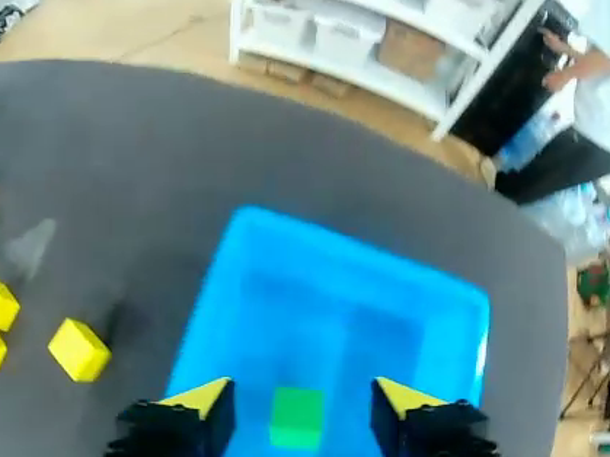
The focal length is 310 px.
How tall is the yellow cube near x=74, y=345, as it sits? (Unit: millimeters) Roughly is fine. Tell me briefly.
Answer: Its top is 31 millimeters up.
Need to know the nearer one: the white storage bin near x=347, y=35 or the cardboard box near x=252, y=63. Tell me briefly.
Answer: Looks like the white storage bin.
